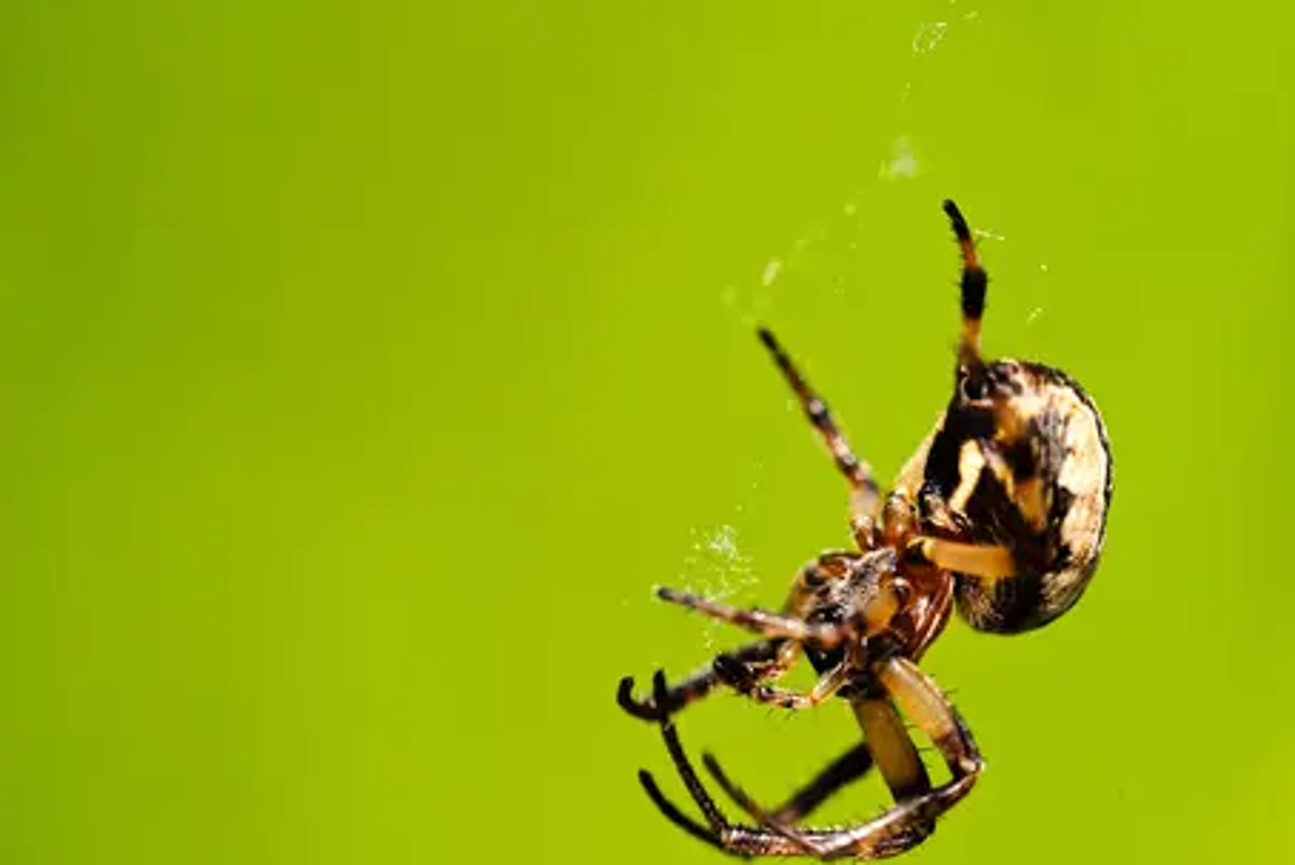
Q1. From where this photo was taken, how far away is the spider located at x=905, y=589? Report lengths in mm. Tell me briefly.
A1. Around 61 millimeters.

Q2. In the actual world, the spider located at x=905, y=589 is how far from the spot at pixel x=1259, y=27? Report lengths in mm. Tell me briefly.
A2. Straight line: 20 millimeters.

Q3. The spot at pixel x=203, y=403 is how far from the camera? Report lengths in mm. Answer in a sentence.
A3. It's roughly 65 millimeters from the lens.

